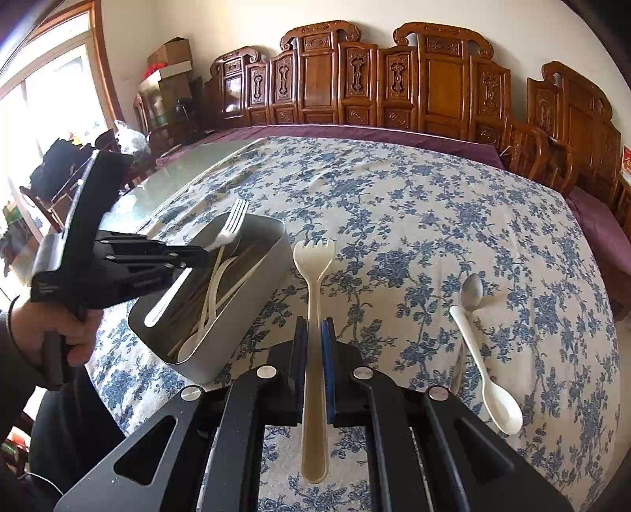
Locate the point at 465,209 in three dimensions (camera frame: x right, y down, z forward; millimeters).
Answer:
(266, -99, 358)

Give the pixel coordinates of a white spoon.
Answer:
(503, 407)

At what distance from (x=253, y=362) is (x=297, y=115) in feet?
4.853

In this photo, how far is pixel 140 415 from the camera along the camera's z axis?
180 millimetres

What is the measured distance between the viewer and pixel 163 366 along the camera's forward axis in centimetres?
22.6

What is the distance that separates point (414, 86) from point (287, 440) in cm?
137.9

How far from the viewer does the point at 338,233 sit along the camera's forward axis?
1.133 feet

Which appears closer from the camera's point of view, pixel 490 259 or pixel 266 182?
pixel 490 259

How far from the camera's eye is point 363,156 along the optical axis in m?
0.538

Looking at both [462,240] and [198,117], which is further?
[198,117]

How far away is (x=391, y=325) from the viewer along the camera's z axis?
0.236 meters

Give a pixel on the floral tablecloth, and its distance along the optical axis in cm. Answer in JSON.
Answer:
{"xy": [434, 205], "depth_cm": 37.1}

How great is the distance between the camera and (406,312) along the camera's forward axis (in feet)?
0.801

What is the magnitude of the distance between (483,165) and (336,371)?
657 mm

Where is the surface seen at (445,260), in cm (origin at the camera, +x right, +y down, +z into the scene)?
(17.3, -0.8, 28.7)

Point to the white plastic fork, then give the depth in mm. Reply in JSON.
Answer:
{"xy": [314, 276], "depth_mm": 154}

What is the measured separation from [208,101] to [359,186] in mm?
1897

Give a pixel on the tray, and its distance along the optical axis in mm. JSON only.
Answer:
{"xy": [252, 284], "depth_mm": 240}

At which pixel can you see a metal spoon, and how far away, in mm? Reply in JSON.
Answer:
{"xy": [472, 294], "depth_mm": 234}

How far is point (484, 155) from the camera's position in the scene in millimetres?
772

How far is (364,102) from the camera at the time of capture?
3.514 feet

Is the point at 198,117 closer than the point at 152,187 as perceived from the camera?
No
